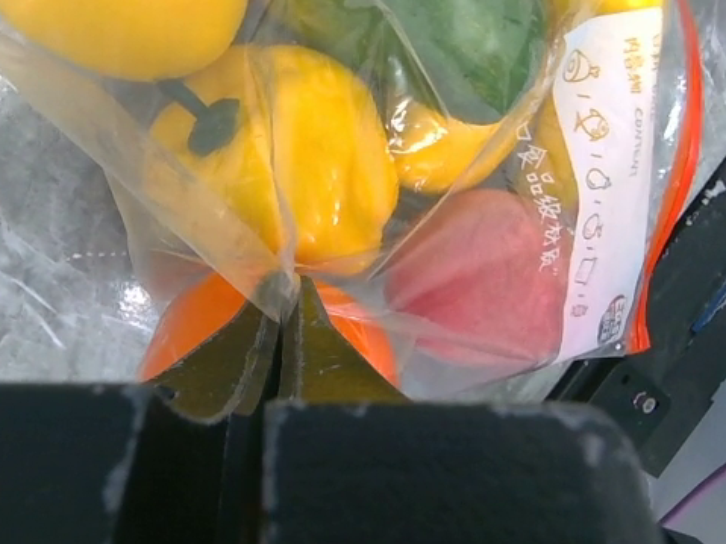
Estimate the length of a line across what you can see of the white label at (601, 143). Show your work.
True size: about 11.9 cm
Endpoints: (587, 352), (610, 15)
Size in pixels = sqrt((610 - 587)^2 + (352 - 15)^2) = 338 px
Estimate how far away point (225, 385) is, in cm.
7.9
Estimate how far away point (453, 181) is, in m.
0.196
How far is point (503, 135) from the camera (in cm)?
19.3
